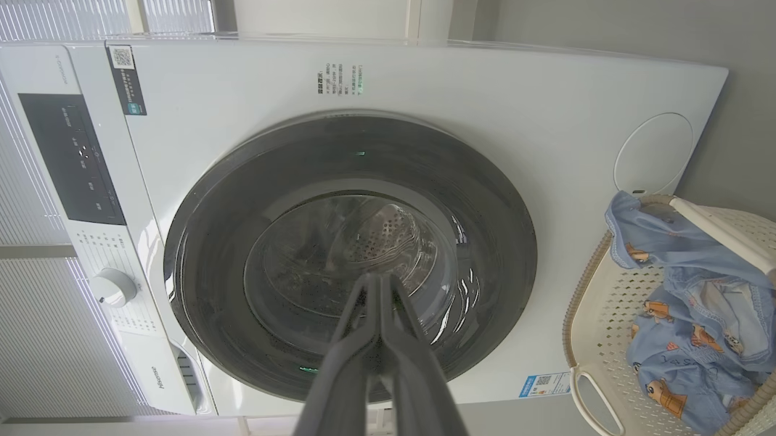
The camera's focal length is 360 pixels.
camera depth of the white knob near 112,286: 45.6 cm.
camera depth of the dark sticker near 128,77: 33.9 cm.
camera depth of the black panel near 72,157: 37.8 cm.
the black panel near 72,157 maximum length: 15.0 cm.
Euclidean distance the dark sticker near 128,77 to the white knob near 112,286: 27.1 cm.
